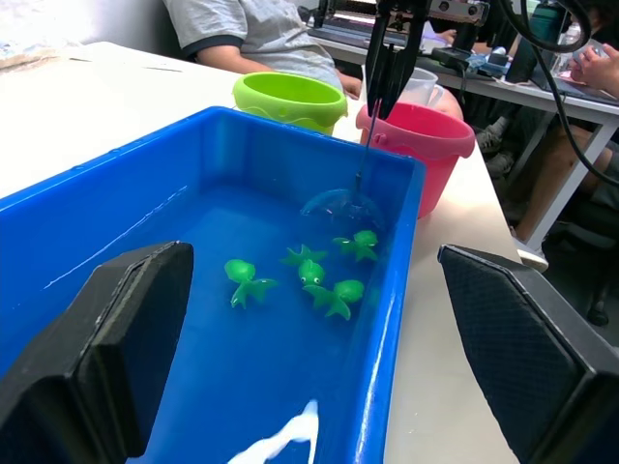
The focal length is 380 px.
lens-to-surface at (445, 141) distance (centimetres): 32.1
Euclidean the surface at (257, 345)–the surface at (256, 37) (centimetres): 94.4
depth at the surface at (256, 37) (centimetres): 96.7
deeper of the surface at (257, 345) and the surface at (410, 156): surface at (410, 156)
nearer item, the surface at (9, 64) vs the surface at (511, 324): surface at (511, 324)
the surface at (511, 324) / the surface at (445, 141) distance (centimetres): 28.0
depth of the surface at (431, 205) (centimetres): 36.9
direct distance the surface at (431, 205)–the surface at (410, 156) (centimetres): 7.7
